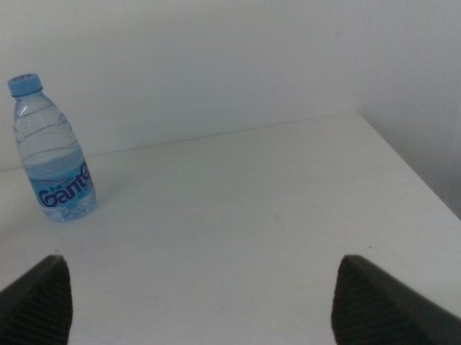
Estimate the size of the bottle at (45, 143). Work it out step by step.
Physical span ≈ 16.7 cm
Endpoints: (17, 77), (78, 217)
Span in pixels = sqrt((78 - 17)^2 + (217 - 77)^2) = 153 px
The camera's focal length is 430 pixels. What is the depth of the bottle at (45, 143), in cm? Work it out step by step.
Distance = focal length * physical span / span in pixels = 430 * 16.7 / 153 = 46.9 cm
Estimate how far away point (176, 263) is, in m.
0.401
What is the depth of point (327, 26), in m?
0.573
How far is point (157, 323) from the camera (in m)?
0.339
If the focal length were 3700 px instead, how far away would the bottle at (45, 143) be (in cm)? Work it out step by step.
Distance = focal length * physical span / span in pixels = 3700 * 16.7 / 153 = 403.9 cm
